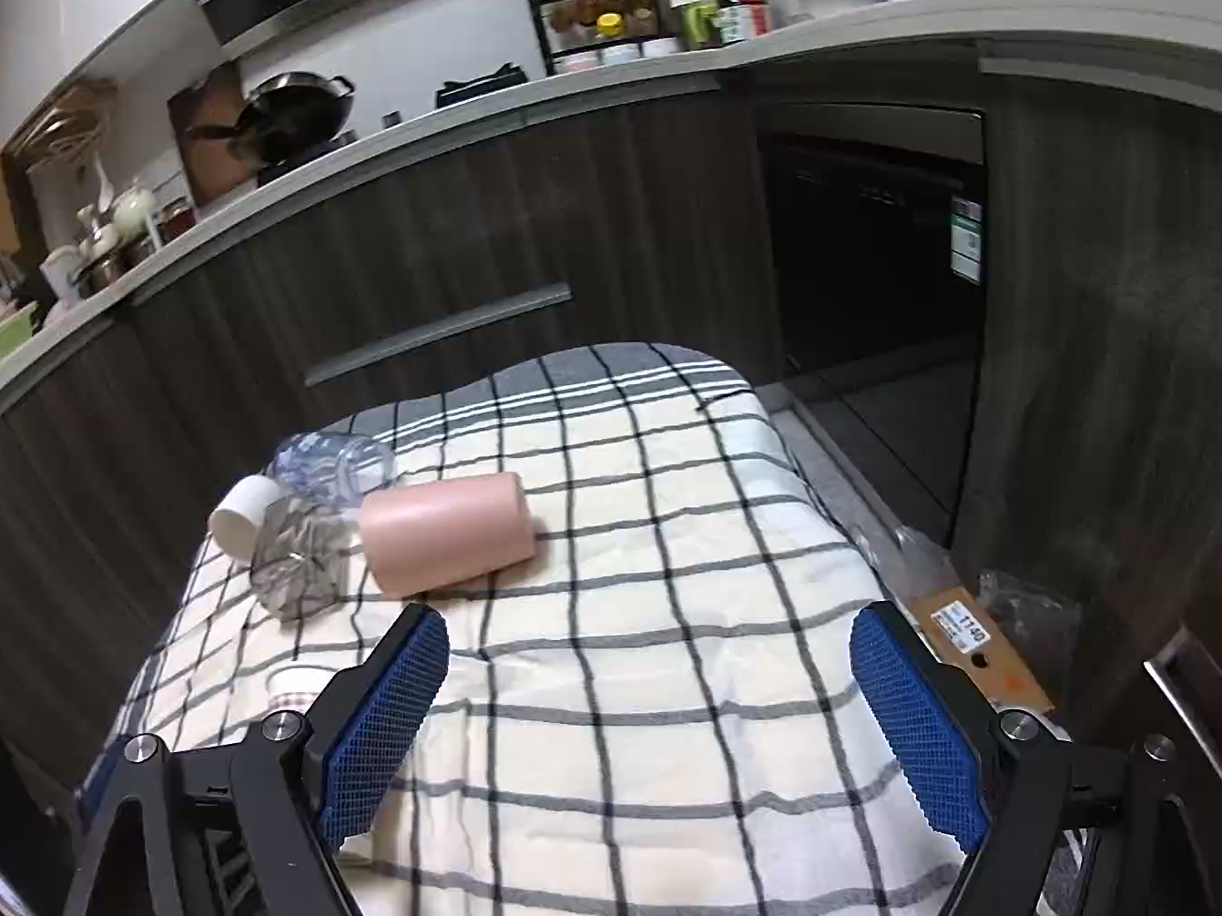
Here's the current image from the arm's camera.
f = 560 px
Q1. If one person said the pink cup at column 445, row 531 is left of the white cup at column 238, row 519 and another said the white cup at column 238, row 519 is left of the pink cup at column 445, row 531, which claim would be right, the second claim or the first claim?
A1. The second claim.

Q2. Suppose something hits the pink cup at column 445, row 531 on the side opposite the white cup at column 238, row 519. Does the pink cup at column 445, row 531 move right or left in the image?
A2. Left.

